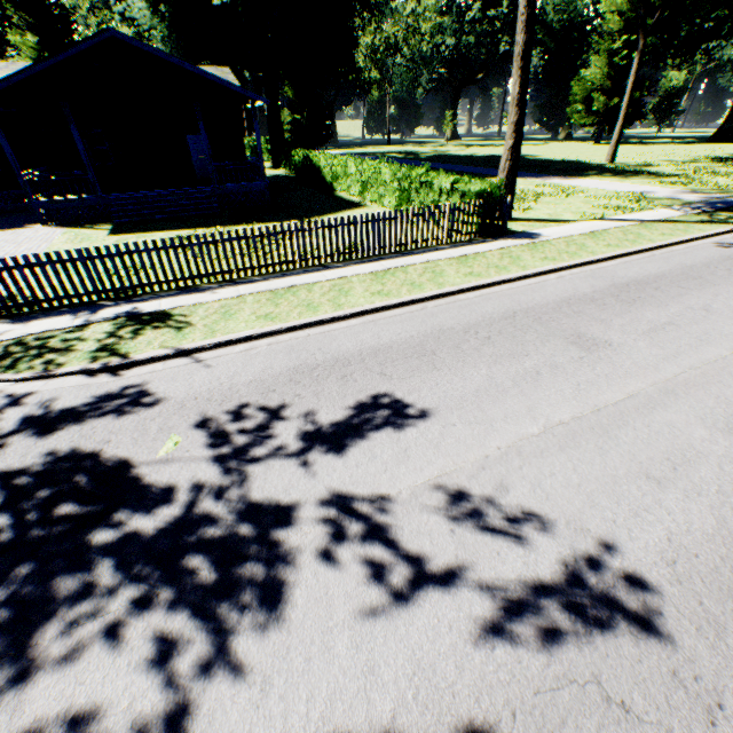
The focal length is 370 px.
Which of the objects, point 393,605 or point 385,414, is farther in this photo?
point 385,414

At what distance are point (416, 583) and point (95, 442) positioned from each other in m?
4.47

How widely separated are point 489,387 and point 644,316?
4457 millimetres

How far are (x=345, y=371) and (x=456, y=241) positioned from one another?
8303 millimetres

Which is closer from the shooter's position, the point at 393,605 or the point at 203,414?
the point at 393,605

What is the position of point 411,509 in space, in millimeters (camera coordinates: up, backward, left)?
(-1521, -3910, -483)

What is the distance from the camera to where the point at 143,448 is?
4781 millimetres

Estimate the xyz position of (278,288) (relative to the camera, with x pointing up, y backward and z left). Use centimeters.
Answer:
(196, -914, 219)

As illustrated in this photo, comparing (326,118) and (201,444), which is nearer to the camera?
(201,444)

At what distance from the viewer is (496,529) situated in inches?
145

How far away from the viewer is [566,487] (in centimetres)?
409

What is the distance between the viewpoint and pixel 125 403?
18.3ft

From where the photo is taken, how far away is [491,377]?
232 inches

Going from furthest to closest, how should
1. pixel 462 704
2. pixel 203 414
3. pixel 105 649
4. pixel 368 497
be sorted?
pixel 203 414 > pixel 368 497 > pixel 105 649 > pixel 462 704

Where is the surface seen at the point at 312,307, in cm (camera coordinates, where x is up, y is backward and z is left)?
(130, -809, 120)

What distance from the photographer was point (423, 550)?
353 cm

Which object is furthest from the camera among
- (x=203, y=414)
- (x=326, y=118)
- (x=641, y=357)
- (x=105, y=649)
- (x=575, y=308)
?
(x=326, y=118)

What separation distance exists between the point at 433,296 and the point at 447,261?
250 cm

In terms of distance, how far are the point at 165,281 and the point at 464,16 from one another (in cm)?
7978

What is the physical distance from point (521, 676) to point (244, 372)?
5231 millimetres

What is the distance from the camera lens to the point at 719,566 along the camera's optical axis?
3.33m

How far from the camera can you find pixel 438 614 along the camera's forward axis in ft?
10.1

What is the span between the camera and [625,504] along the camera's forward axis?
3887mm
